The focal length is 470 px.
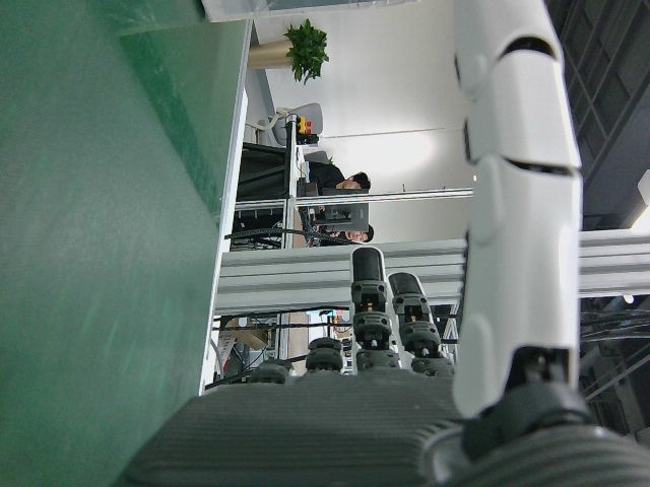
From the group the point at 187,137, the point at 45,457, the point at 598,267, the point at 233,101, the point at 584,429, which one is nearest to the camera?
the point at 584,429

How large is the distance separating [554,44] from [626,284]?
43.6 centimetres

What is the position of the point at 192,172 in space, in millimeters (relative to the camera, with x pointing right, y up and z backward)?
(-81, 45, -284)

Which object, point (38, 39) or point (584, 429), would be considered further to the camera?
point (38, 39)

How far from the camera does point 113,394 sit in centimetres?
17.7

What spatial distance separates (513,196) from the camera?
81 millimetres

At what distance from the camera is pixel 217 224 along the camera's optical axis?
339 millimetres

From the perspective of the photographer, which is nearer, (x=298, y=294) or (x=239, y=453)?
(x=239, y=453)

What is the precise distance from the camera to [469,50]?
0.314 ft

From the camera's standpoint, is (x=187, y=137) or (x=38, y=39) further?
(x=187, y=137)

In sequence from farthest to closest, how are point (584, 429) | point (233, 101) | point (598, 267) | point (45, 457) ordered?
point (598, 267)
point (233, 101)
point (45, 457)
point (584, 429)

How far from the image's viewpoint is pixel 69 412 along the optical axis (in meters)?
0.146

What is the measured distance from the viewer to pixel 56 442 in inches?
5.42

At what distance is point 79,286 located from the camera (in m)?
0.155

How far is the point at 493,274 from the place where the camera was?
0.268ft

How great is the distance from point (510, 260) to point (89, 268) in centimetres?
14.0

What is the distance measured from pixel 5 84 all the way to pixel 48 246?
0.045m

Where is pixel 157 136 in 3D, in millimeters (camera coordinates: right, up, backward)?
(-83, 54, -231)

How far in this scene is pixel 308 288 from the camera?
18.28 inches

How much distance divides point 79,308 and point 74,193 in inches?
1.50

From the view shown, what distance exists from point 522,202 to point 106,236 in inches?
5.91

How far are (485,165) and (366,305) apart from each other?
145 millimetres

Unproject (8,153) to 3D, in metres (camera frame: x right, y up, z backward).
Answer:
(-0.082, 0.024, -0.121)
